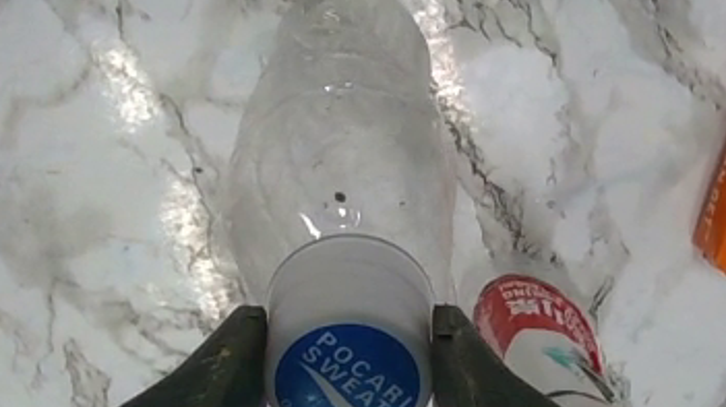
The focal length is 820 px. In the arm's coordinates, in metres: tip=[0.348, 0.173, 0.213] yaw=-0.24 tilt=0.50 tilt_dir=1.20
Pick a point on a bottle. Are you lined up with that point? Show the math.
Bottle: pixel (340, 184)
Where the gripper would land: (350, 322)
Error right in the picture ~ -0.001 m
Error up in the picture ~ 0.020 m
Picture right, in the arm's axes = (cos(yaw), sin(yaw)) = (cos(-0.24), sin(-0.24)) = (0.971, -0.238)
Picture up, in the arm's axes = (-sin(yaw), cos(yaw)) = (0.238, 0.971)
Move = error right * picture right + error up * picture up = -0.001 * (0.971, -0.238) + 0.020 * (0.238, 0.971) = (0.004, 0.020) m
Goal = tip + move = (0.348, 0.173) + (0.004, 0.020) = (0.352, 0.193) m
Length of the move = sqrt(0.004**2 + 0.020**2) = 0.02040 m
Lined up (within 0.02 m)? 0.02040 >= 0.02, so no
